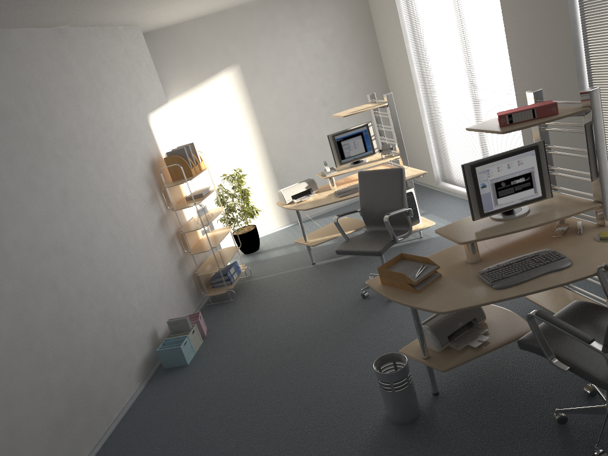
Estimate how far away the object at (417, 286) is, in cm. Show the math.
Endpoints: (381, 282), (441, 276)
Real size ≈ 37.3 cm
Size in pixels = √((441 − 381)² + (282 − 276)²) = 60 px
Focal length ≈ 530 px
Distance = focal length × real size / size in pixels = 530 × 37.3 / 60 = 329.5 cm
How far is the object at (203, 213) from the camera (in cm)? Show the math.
Endpoints: (204, 204), (205, 224)
Real size ≈ 21.7 cm
Size in pixels = √((205 − 204)² + (224 − 204)²) = 20 px
Distance = focal length × real size / size in pixels = 530 × 21.7 / 20 = 575.0 cm
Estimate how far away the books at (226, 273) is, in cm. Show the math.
Endpoints: (212, 286), (240, 268)
Real size ≈ 37.7 cm
Size in pixels = √((240 − 212)² + (286 − 268)²) = 33 px
Distance = focal length × real size / size in pixels = 530 × 37.7 / 33 = 605.5 cm
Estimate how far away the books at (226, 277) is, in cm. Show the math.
Endpoints: (211, 287), (241, 269)
Real size ≈ 38.9 cm
Size in pixels = √((241 − 211)² + (287 − 269)²) = 35 px
Distance = focal length × real size / size in pixels = 530 × 38.9 / 35 = 589.1 cm
